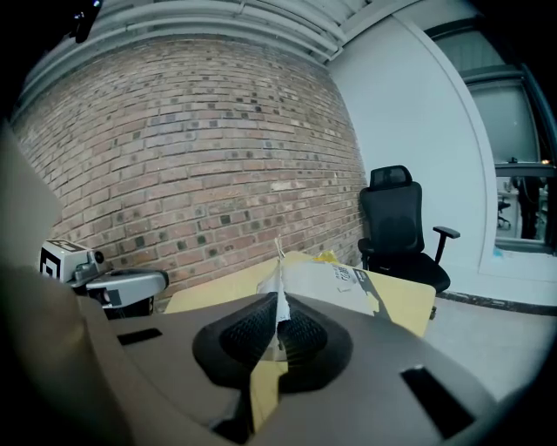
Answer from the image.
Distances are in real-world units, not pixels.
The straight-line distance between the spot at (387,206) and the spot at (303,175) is 74.5 cm.
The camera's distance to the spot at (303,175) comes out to 74.9 cm.
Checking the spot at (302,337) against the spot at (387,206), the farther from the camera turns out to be the spot at (387,206).
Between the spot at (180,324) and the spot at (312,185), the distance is 84.6 cm.
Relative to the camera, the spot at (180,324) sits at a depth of 4.4 cm.
